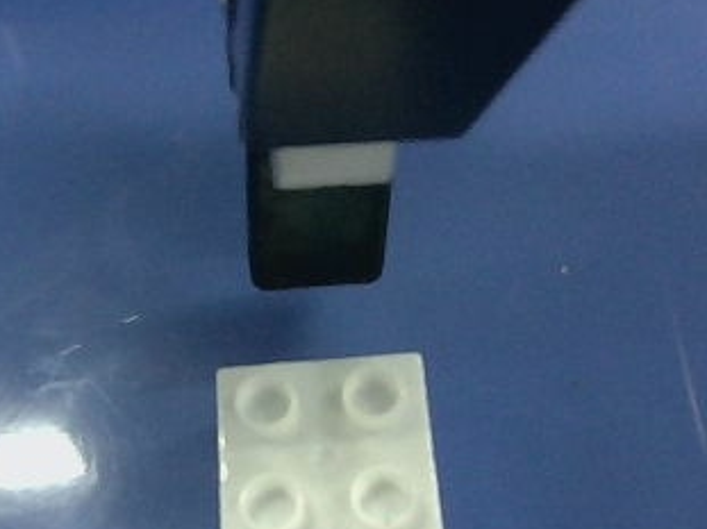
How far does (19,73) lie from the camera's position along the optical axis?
0.222 m

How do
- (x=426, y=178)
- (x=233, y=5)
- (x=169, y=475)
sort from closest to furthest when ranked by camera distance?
1. (x=233, y=5)
2. (x=169, y=475)
3. (x=426, y=178)

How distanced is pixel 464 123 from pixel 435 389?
0.259 ft

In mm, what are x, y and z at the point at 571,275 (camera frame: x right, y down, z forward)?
(38, 2, 191)

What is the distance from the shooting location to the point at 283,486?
0.149 meters

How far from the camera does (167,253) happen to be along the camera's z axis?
197 millimetres

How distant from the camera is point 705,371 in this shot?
180 millimetres

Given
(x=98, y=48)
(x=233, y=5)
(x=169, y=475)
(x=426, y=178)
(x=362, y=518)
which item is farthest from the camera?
(x=98, y=48)

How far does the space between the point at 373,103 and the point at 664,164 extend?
111 millimetres

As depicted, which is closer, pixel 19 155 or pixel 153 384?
pixel 153 384

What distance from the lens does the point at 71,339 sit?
189 mm

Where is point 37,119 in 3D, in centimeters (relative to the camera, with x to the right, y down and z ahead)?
(-6.5, -3.0, 21.5)

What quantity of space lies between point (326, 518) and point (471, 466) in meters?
0.034

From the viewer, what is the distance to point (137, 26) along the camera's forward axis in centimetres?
22.6

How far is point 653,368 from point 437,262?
0.041 metres

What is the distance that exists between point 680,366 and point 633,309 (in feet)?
0.041

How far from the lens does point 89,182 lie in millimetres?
206

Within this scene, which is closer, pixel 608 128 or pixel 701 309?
pixel 701 309

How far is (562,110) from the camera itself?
20.9 centimetres

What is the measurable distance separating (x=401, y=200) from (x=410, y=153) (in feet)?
0.037

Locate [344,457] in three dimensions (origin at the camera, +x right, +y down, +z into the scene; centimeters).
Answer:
(-0.1, 2.8, 15.2)

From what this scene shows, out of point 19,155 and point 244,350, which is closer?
point 244,350

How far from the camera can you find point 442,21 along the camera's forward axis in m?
0.086
